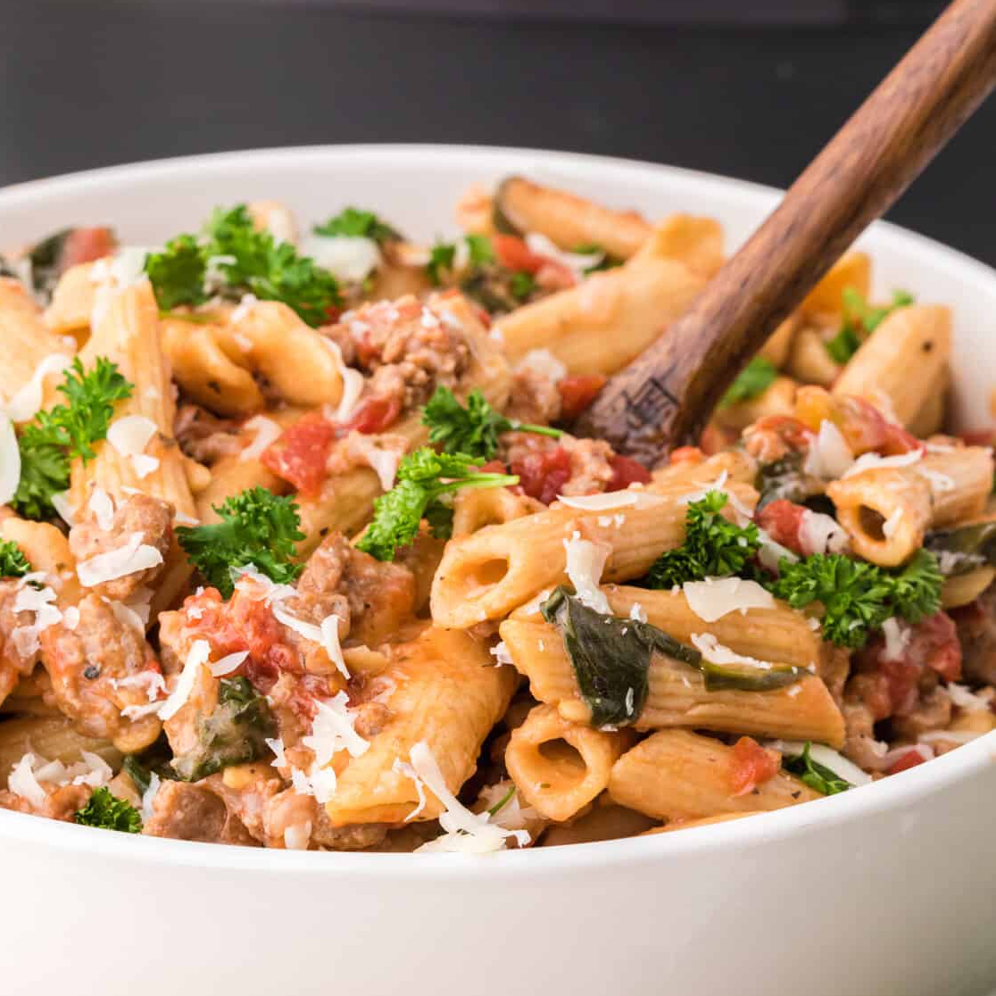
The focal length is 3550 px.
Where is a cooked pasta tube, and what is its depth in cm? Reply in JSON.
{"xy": [541, 551], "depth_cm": 53.6}
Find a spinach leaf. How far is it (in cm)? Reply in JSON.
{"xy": [609, 656], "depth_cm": 52.8}
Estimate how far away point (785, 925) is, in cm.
50.4
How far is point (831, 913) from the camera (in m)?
0.507
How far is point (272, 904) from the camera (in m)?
0.490
